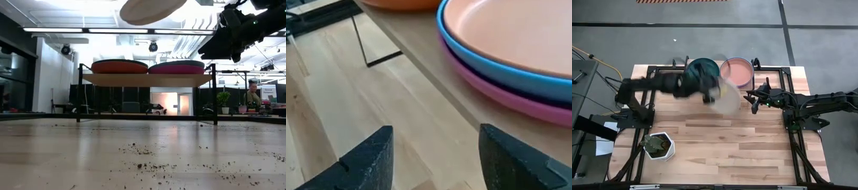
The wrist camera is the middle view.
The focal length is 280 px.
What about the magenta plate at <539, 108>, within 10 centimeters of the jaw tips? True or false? true
